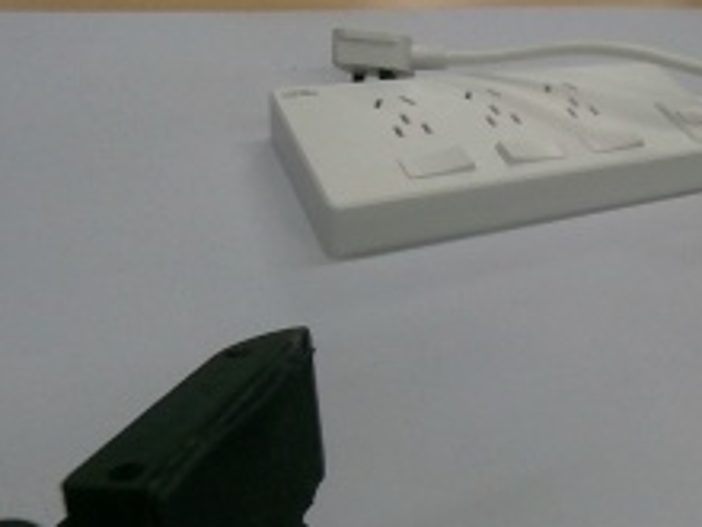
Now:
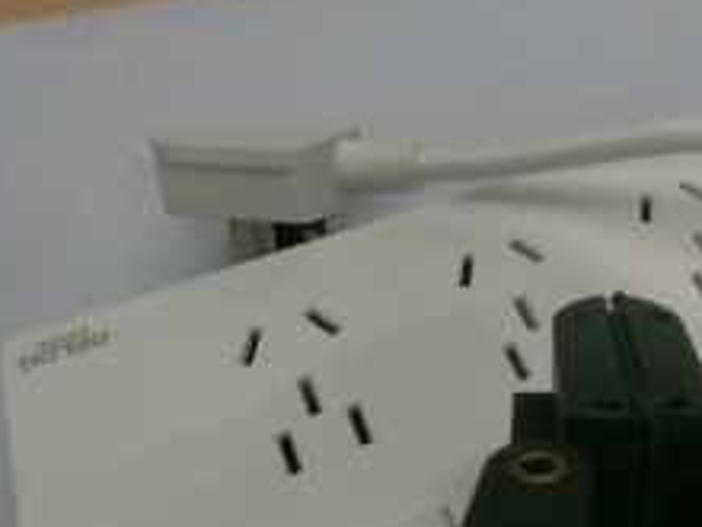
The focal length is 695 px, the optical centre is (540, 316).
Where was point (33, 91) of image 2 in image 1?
[234, 36]
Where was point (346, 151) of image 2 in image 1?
[415, 47]
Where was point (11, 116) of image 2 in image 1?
[225, 44]
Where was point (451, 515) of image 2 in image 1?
[466, 153]
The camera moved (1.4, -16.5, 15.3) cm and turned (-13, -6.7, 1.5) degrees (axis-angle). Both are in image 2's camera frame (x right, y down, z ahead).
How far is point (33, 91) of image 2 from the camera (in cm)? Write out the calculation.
In image 1: (234, 36)
Lens distortion: small
With the camera's turn undone = (234, 36) rotated by (13, 6.7, -1.5) degrees = (286, -142)
Parallax in x = 286 - 33 = 253 px
Pixels from centre = 286 - 540 = -254 px
Depth = (focal length * move right - pixels from centre * move ahead) / parallax = (695 * 1.4 - (-254) * 15.3) / 253 = (973 - (-3886.2)) / 253 = 4859.2 / 253 = 19.2 cm
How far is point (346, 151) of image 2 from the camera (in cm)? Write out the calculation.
In image 1: (415, 47)
Lens distortion: small
With the camera's turn undone = (415, 47) rotated by (13, 6.7, -1.5) degrees = (478, -146)
Parallax in y = -146 - 151 = -297 px
Pixels from centre = -146 - 316 = -462 px
Depth = (focal length * move down - pixels from centre * move ahead) / parallax = (695 * (-16.5) - (-462) * 15.3) / (-297) = (-11467.5 - (-7068.6)) / (-297) = -4398.9 / (-297) = 14.8 cm
